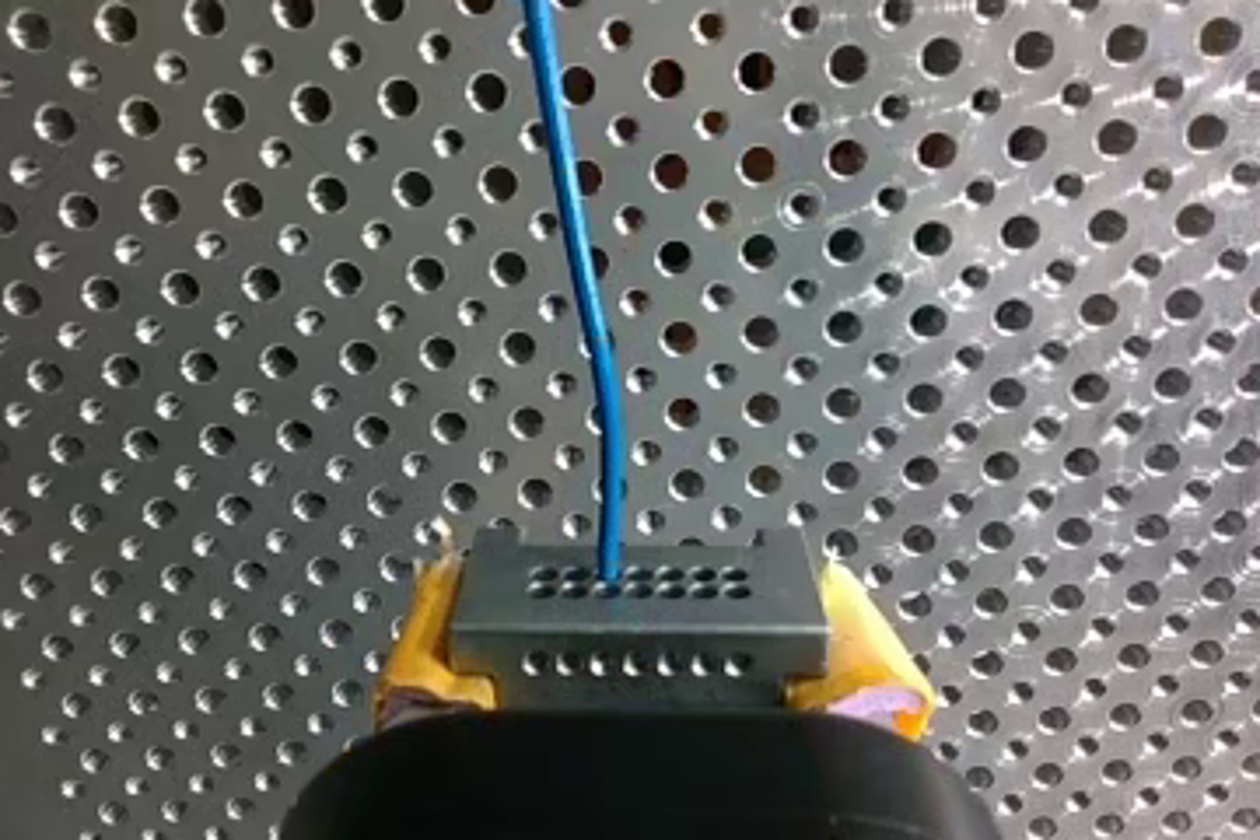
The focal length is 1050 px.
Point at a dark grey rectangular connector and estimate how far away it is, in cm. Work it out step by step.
Pixel: (694, 635)
Opposite edges: (456, 617), (824, 617)
Apparent size = 824 - 456 = 368 px
Real size ≈ 4.0 cm
Distance from the camera = focal length * real size / apparent size = 1050 * 4.0 / 368 = 11.4 cm
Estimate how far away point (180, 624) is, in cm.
29.6
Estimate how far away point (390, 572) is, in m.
0.290
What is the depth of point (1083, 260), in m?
0.250
